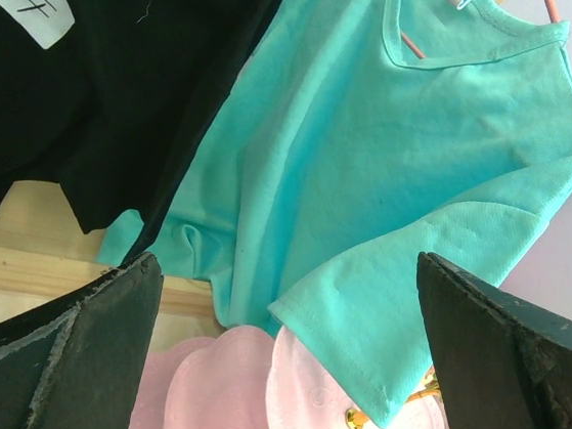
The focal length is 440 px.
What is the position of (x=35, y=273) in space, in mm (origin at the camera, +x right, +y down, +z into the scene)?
(-223, 53, 392)

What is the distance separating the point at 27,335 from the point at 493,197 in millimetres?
222

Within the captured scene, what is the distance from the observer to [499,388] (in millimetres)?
91

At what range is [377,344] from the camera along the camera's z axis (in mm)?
251

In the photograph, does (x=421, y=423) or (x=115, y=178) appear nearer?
(x=421, y=423)

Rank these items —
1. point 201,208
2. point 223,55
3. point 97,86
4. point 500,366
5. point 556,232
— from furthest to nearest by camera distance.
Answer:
point 556,232 > point 201,208 > point 97,86 > point 223,55 > point 500,366

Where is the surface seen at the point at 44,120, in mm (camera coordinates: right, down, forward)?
(-186, -72, 336)

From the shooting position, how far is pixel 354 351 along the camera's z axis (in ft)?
0.840

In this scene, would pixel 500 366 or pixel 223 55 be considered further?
pixel 223 55

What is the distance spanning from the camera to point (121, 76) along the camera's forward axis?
300mm

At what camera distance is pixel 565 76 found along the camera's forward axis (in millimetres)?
240

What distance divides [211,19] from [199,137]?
0.241ft

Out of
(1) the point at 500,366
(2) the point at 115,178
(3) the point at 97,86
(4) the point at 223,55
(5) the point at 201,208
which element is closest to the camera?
(1) the point at 500,366

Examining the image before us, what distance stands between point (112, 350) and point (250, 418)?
0.936 feet

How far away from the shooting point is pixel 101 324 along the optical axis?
102 millimetres

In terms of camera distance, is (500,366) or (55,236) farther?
(55,236)

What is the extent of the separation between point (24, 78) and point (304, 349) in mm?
276

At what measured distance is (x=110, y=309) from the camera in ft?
0.349

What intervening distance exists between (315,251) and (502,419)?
0.308 meters

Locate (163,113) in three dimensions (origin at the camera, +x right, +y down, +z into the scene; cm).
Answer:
(-9.0, -7.4, 32.2)

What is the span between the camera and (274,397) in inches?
10.12

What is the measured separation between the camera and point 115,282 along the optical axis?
4.45 inches

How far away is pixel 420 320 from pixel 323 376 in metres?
0.088
